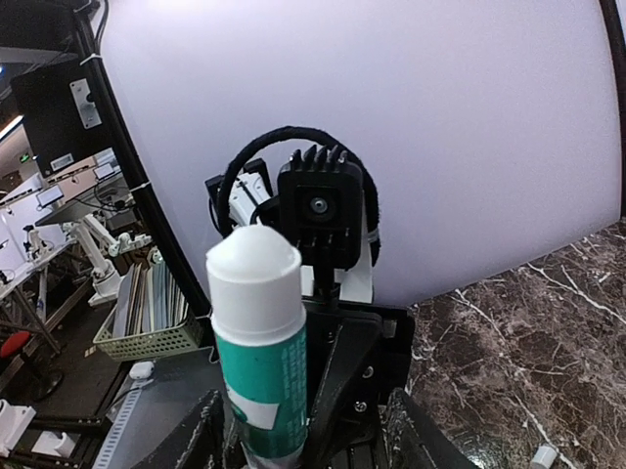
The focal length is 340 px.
Question: Which has more distance from the camera: point (261, 413) or point (15, 159)?
Answer: point (15, 159)

Question: Which has more distance from the camera: point (277, 303) or point (434, 119)?
Answer: point (434, 119)

Question: How far away does point (103, 433) sit from the point where this was shot?
Answer: 18.8 inches

